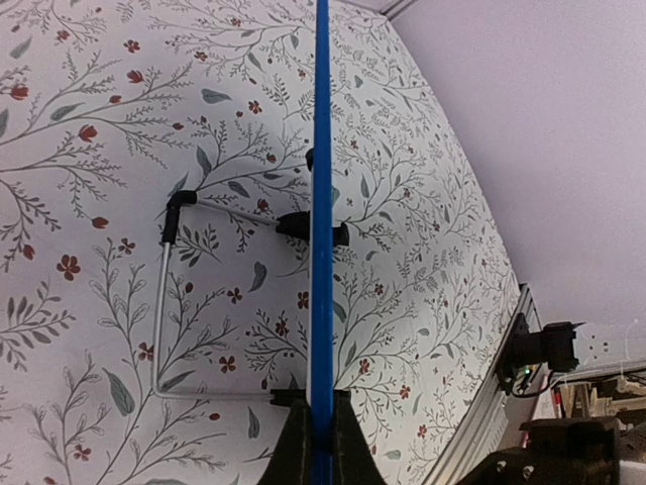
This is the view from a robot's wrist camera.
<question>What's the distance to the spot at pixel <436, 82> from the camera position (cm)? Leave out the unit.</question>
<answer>70.7</answer>
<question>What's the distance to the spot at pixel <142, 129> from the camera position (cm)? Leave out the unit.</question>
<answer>24.9</answer>
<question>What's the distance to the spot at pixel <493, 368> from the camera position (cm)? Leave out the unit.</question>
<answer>50.4</answer>
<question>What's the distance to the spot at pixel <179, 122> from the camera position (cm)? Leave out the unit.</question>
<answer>27.3</answer>
